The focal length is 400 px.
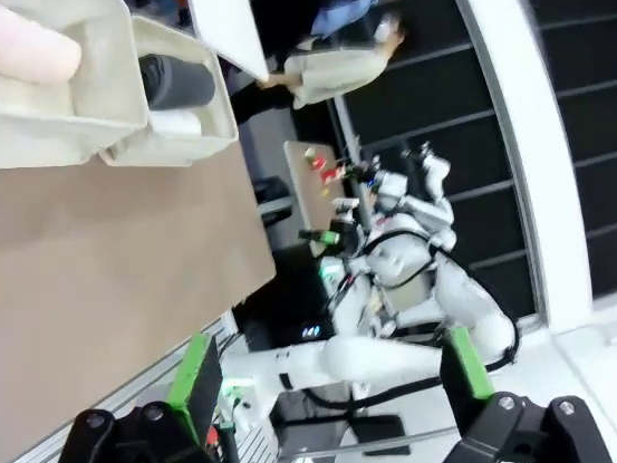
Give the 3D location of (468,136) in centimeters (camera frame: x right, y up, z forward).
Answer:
(165.5, 98.8, 390.2)

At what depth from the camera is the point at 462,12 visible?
3.650 m

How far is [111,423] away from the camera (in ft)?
0.296

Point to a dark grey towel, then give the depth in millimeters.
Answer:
(174, 79), 555 millimeters

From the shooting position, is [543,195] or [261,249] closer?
[261,249]

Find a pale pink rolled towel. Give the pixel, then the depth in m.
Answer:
[23, 42], 0.362 m

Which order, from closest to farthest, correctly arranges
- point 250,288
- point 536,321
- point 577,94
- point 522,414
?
1. point 522,414
2. point 250,288
3. point 577,94
4. point 536,321

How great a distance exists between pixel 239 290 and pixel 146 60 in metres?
0.551

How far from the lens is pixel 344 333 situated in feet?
6.800

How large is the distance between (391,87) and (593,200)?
2540 mm

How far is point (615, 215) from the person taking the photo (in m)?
3.562

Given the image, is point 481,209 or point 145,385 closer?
point 145,385

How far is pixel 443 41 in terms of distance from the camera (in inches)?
148.11

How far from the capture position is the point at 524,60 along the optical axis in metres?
3.484

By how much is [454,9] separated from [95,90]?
13.921ft

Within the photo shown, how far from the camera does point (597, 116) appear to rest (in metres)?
3.430

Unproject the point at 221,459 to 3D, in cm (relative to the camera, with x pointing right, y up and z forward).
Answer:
(-20.7, -53.0, 82.7)

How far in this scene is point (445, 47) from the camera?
3.769 metres

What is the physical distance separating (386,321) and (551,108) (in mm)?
2794

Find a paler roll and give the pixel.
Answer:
(176, 123)
